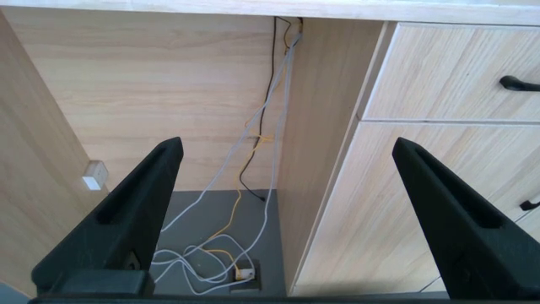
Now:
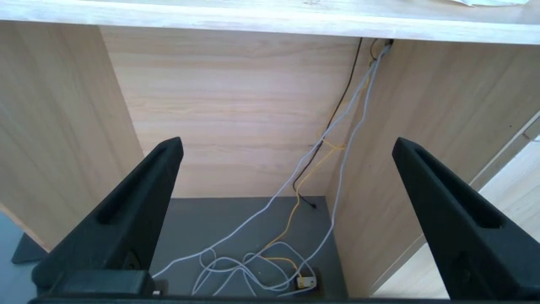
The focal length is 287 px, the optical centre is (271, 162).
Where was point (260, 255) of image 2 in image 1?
[201, 247]
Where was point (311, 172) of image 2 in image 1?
[257, 165]
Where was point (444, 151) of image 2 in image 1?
[321, 137]
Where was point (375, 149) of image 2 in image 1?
[295, 140]
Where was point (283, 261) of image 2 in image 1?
[221, 253]
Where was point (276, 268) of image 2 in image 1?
[216, 260]
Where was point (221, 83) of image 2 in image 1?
[144, 74]
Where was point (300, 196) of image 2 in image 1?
[248, 189]
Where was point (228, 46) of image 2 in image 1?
[143, 37]
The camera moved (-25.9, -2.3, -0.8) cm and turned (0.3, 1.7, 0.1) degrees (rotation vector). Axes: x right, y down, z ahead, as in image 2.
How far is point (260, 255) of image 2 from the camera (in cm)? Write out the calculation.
Match in image 1: (201, 247)
Lens distortion: small
With the camera's turn undone = (201, 247) rotated by (-0.3, -1.7, -0.1) degrees = (192, 249)
Parallax in x = 192 - 260 = -68 px
Pixels from centre = 192 - 271 = -79 px
Depth = (focal length * move right - pixels from centre * move ahead) / parallax = (287 * (-25.9) - (-79) * (-0.8)) / (-68) = (-7433.3 - 63.2) / (-68) = -7496.5 / (-68) = 110.2 cm
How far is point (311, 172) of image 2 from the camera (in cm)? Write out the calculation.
Match in image 1: (257, 165)
Lens distortion: small
With the camera's turn undone = (257, 165) rotated by (-0.3, -1.7, -0.1) degrees = (248, 167)
Parallax in x = 248 - 311 = -63 px
Pixels from centre = 248 - 271 = -23 px
Depth = (focal length * move right - pixels from centre * move ahead) / parallax = (287 * (-25.9) - (-23) * (-0.8)) / (-63) = (-7433.3 - 18.4) / (-63) = -7451.7 / (-63) = 118.3 cm
